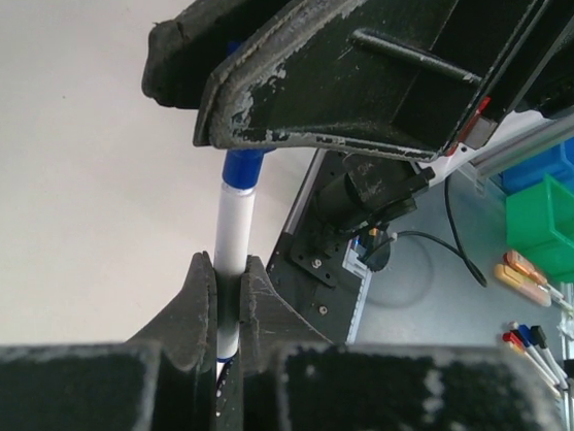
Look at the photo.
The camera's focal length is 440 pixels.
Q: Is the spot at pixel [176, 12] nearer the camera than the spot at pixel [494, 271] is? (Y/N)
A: Y.
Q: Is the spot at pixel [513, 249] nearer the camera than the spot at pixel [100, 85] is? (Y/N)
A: N.
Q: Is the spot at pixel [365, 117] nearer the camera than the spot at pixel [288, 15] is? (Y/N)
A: N.
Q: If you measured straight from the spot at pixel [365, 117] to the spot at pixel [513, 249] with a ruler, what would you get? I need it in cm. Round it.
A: 74
